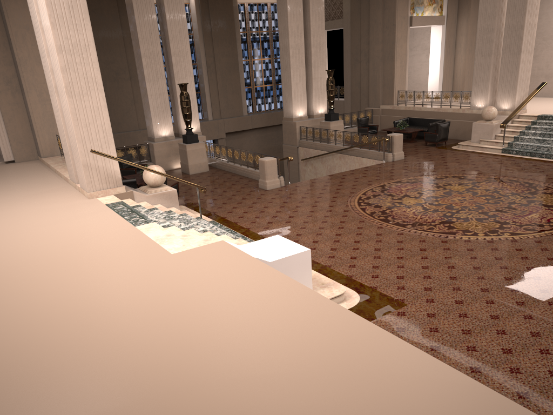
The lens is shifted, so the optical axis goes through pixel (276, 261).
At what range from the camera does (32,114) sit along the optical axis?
530 inches

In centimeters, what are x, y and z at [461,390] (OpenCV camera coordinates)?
(132, 92, 340)

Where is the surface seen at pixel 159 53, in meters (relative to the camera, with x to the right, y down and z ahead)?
(-3.83, -6.79, 15.51)

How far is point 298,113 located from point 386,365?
55.1ft

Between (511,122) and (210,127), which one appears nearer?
(511,122)

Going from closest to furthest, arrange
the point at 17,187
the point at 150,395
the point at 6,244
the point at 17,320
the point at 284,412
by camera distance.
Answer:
the point at 284,412 → the point at 150,395 → the point at 17,320 → the point at 6,244 → the point at 17,187

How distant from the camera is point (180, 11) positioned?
1550 centimetres

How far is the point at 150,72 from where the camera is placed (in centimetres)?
1555

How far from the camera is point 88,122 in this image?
29.6 feet

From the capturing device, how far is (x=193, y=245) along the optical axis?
6991mm

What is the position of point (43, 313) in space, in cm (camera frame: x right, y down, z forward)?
(-244, 54, 498)

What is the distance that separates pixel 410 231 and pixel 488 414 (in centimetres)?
644

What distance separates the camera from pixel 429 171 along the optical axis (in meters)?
13.8

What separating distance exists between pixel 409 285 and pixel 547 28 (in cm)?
1884

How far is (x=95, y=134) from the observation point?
9152mm

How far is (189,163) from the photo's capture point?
1550 cm

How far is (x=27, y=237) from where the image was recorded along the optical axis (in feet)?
24.3

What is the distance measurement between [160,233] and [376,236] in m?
4.18

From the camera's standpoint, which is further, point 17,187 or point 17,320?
point 17,187

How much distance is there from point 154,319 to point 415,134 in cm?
1585

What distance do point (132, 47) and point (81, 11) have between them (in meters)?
14.1

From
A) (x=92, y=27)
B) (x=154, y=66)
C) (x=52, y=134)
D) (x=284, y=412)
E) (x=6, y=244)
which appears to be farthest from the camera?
(x=92, y=27)

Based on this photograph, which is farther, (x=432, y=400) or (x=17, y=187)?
(x=17, y=187)
